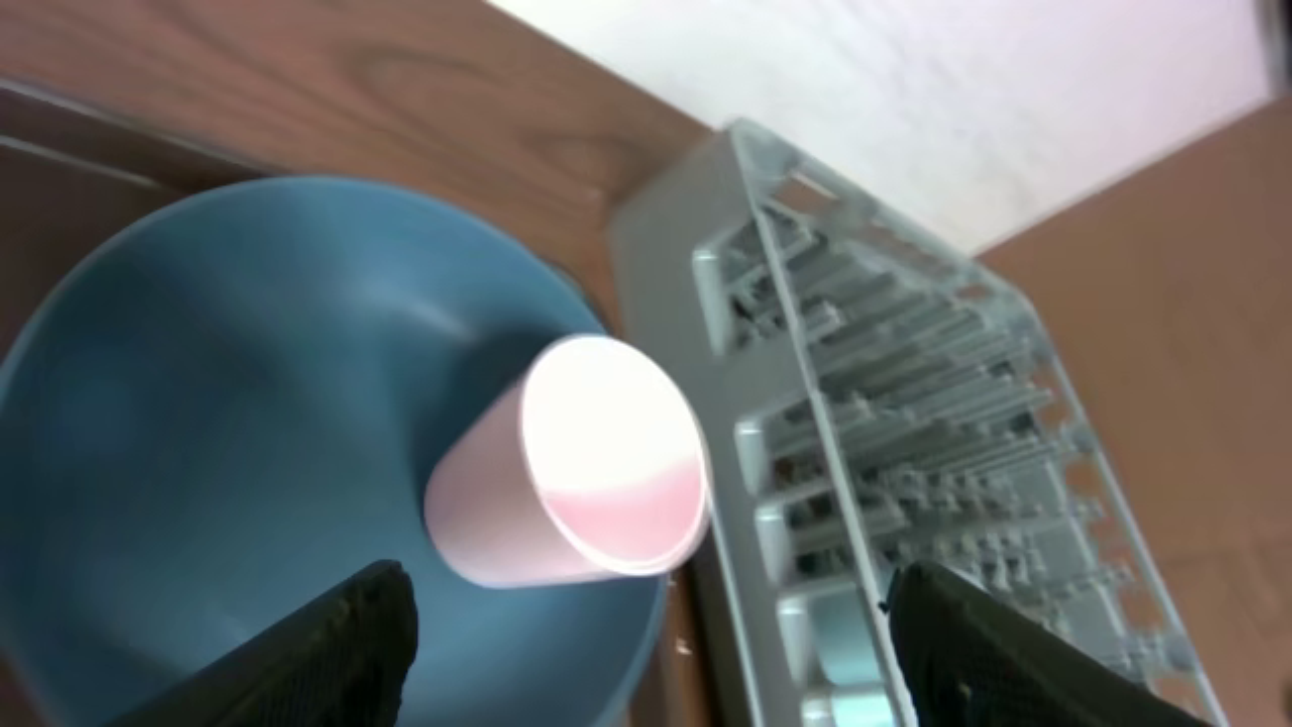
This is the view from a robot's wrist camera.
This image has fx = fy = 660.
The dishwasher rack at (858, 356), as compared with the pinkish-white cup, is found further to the right in the image.
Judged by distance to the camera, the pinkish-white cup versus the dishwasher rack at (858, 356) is closer.
